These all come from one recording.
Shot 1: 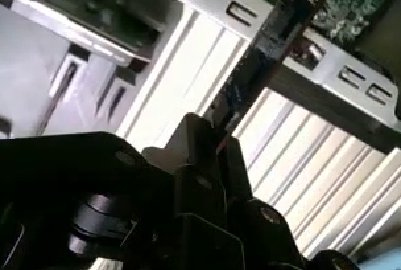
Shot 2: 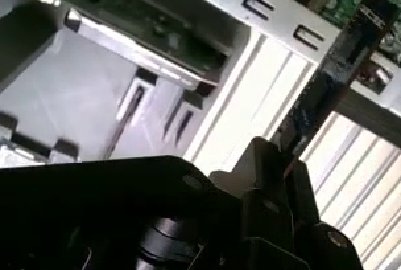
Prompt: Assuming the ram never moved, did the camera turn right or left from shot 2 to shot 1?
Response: right

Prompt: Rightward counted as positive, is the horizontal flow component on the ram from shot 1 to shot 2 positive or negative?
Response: positive

